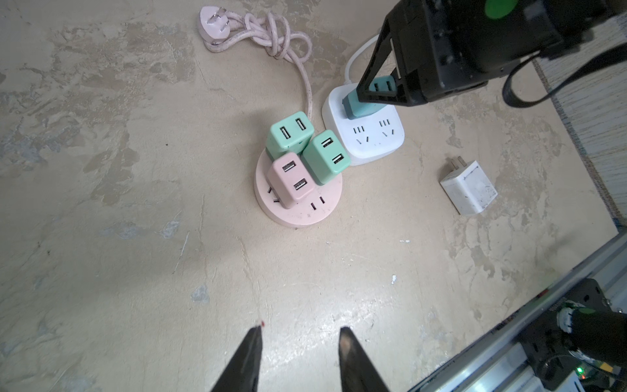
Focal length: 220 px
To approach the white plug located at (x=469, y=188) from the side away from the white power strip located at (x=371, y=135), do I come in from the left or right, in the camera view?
right

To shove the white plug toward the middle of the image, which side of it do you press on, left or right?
right

